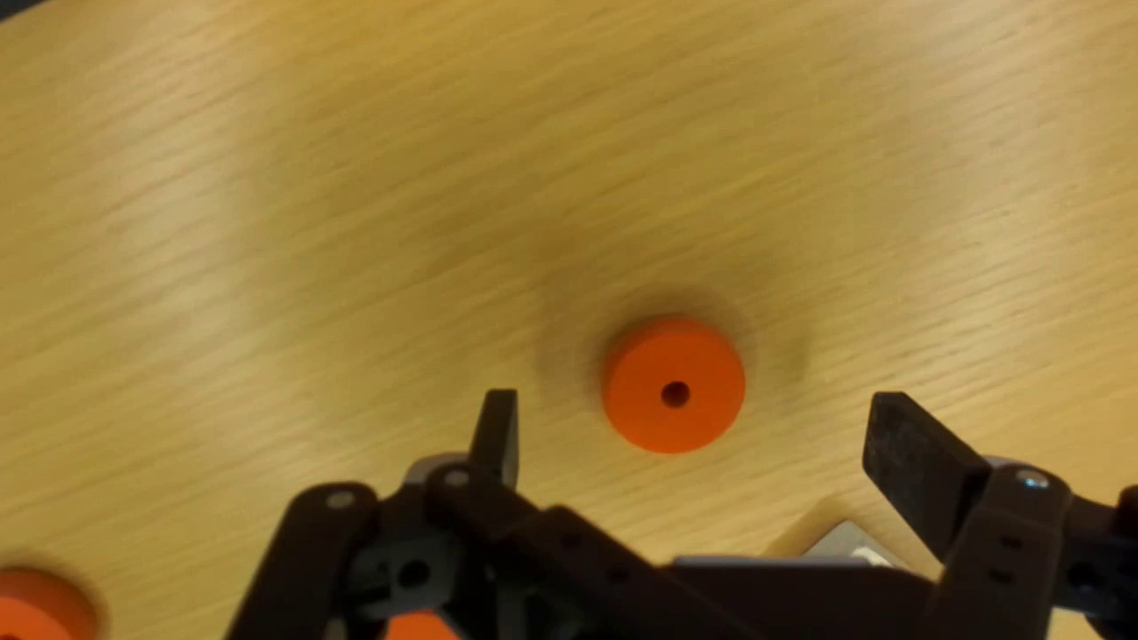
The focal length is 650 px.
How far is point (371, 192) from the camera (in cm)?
15.4
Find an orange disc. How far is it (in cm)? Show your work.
Location: (675, 418)
Endpoints: (601, 384), (744, 384)
Size in the image = 744 - 601 = 143 px
True size ≈ 3.6 cm
Depth = focal length * true size / size in the image = 650 * 3.6 / 143 = 16.4 cm
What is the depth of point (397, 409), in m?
0.176
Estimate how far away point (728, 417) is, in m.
0.168
